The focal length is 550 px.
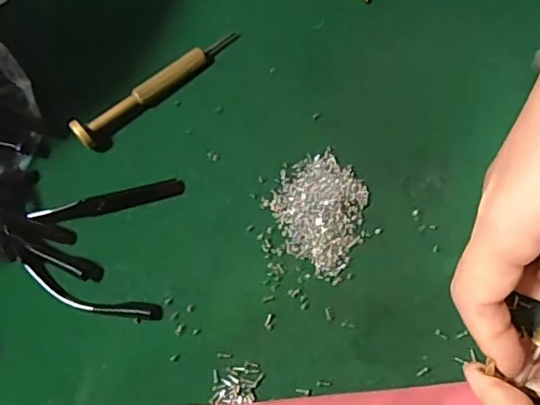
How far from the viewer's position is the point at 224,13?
11.74 inches

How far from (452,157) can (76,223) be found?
0.18 metres

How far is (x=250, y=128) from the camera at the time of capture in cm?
27.5

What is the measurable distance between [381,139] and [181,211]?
10.3 cm

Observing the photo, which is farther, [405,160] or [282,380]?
[405,160]

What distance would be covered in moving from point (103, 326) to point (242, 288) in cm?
6.3

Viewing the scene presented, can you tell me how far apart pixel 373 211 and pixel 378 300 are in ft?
0.14

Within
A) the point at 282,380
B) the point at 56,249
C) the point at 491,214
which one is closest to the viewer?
the point at 491,214

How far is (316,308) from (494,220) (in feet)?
0.30

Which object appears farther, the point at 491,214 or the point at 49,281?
the point at 49,281

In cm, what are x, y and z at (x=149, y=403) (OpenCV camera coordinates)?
(-5.0, 8.5, 23.5)

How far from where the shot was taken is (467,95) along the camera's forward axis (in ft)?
0.89

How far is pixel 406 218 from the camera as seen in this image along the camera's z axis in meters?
0.25

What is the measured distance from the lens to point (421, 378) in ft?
0.75

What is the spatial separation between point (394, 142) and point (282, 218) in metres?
0.07

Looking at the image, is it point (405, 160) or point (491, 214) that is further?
point (405, 160)

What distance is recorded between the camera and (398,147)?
26.6cm

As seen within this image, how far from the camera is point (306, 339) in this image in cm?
23.9

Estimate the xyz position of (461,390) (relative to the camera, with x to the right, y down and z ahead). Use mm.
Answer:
(78, 76, 220)

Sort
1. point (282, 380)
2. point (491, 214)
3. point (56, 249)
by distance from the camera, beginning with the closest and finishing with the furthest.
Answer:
1. point (491, 214)
2. point (282, 380)
3. point (56, 249)

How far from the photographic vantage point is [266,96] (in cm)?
28.0

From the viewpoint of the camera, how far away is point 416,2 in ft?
0.96

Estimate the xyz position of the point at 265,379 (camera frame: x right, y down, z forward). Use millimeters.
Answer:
(-2, 75, 235)
